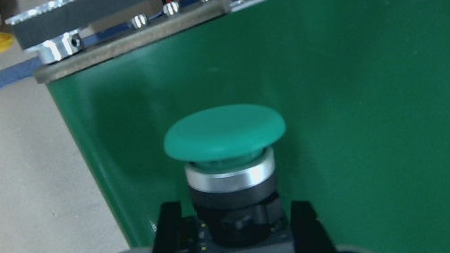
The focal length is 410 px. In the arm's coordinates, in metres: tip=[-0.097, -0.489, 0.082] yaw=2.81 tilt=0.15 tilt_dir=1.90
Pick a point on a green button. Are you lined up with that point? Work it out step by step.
Green button: pixel (234, 131)
Spot straight below the gripper: (227, 200)
Gap right in the image ≈ -0.003 m
Gap up in the image ≈ 0.046 m
Image right, in the arm's axes = (cos(yaw), sin(yaw)) = (cos(2.81), sin(2.81)) = (-0.946, 0.326)
Image up, in the arm's axes = (-sin(yaw), cos(yaw)) = (-0.326, -0.946)
Move = gap right × image right + gap up × image up = -0.003 × (-0.946, 0.326) + 0.046 × (-0.326, -0.946) = (-0.012, -0.044) m
Target = tip + move = (-0.097, -0.489) + (-0.012, -0.044) = (-0.109, -0.533) m
Length of the move = √((-0.012)² + (-0.044)²) = 0.046 m
Lined up (within 0.02 m)? 0.046 ≥ 0.02, so no
